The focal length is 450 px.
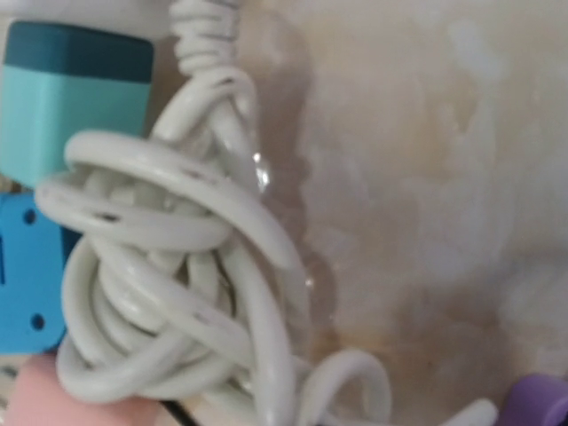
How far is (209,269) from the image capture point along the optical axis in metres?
0.097

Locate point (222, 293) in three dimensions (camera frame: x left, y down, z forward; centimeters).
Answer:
(1.3, 1.8, 9.9)

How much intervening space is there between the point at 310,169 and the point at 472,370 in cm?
8.4

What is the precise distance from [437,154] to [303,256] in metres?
0.055

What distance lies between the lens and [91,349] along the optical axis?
9.2cm

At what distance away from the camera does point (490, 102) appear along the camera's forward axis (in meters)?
0.142

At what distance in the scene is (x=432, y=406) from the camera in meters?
0.134

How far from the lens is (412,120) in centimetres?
14.5

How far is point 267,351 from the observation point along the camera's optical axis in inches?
3.51

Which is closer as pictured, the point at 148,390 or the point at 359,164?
the point at 148,390

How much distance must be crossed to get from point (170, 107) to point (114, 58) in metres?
0.031

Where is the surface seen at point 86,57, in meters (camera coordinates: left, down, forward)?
(0.050, -0.040, 0.108)

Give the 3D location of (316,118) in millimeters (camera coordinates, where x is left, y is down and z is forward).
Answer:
(-12, -32, 149)

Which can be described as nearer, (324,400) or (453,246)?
(324,400)

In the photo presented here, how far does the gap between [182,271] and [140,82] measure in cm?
5.9

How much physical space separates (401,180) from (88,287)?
9.8 cm

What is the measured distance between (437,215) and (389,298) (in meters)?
0.031

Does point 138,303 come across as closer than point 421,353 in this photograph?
Yes

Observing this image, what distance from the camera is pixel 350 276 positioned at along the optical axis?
142 millimetres

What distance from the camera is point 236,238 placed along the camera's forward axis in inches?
3.97

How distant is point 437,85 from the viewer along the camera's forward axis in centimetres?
14.5
